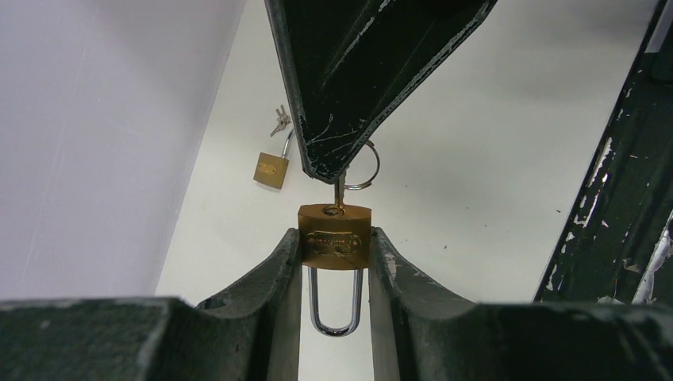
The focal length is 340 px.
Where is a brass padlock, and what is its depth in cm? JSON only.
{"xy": [335, 224], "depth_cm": 13.7}
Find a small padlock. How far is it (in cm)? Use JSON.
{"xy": [272, 164], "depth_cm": 57.9}
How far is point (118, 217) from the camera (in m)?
0.72
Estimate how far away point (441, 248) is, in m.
0.39
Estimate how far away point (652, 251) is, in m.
0.28
